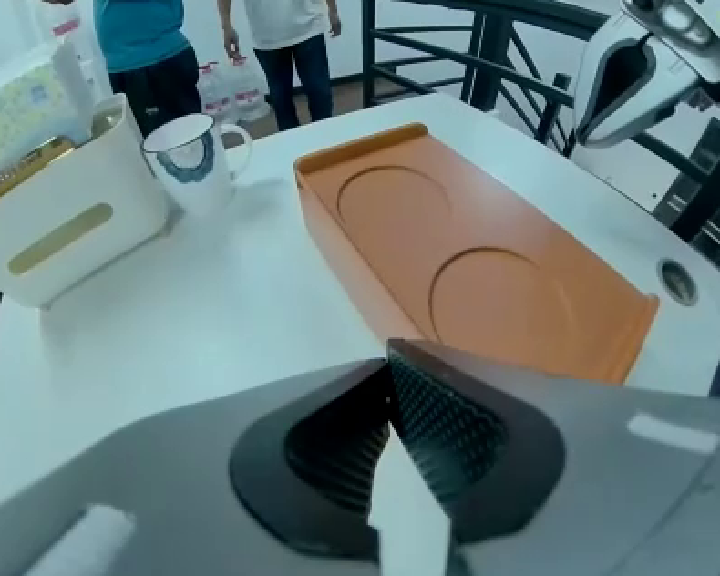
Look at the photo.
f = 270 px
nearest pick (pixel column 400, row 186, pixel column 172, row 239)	pixel column 400, row 186
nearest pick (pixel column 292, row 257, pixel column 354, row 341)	pixel column 354, row 341
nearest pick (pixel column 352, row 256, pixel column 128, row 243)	pixel column 352, row 256
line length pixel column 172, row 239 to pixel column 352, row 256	8.9 inches
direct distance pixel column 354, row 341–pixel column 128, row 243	9.9 inches
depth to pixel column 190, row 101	26.4 inches
